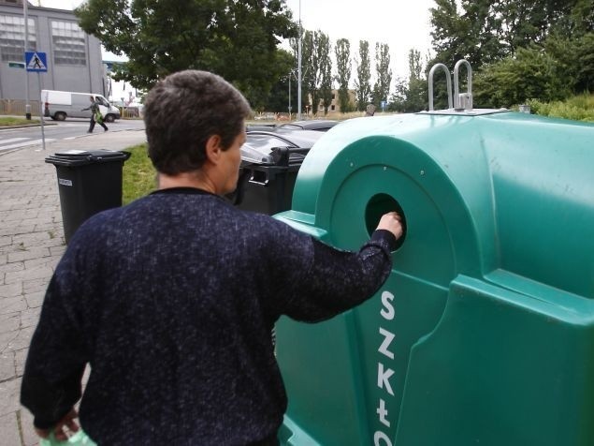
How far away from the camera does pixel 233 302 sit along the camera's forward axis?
1.13m

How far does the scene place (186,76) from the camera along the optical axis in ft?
3.90

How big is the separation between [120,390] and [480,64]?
33081 millimetres

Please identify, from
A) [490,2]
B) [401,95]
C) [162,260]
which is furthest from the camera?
[401,95]

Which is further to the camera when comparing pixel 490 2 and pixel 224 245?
pixel 490 2

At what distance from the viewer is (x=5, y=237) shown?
237 inches

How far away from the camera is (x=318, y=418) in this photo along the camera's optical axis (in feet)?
6.65

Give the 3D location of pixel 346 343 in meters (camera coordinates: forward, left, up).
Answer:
(1.77, -0.17, -0.42)

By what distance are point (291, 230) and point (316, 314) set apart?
0.22m

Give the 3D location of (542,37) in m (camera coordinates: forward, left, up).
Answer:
(28.97, -14.00, 10.55)

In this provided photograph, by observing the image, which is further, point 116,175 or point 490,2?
point 490,2

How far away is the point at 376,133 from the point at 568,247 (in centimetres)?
66

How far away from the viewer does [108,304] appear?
1.12 metres

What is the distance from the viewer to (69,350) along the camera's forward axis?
47.8 inches

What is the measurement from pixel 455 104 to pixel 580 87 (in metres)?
20.9

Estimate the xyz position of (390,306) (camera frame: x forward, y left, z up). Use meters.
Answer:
(1.61, -0.30, -0.27)

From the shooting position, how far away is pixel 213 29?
12.7 meters

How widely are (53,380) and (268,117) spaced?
150 ft

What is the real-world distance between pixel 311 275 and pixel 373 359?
26.8 inches

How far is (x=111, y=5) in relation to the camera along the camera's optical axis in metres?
12.9

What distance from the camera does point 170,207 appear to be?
3.67 ft

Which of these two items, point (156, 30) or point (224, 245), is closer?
point (224, 245)

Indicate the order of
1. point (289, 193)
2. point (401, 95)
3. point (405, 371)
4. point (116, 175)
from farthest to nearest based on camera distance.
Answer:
point (401, 95), point (116, 175), point (289, 193), point (405, 371)
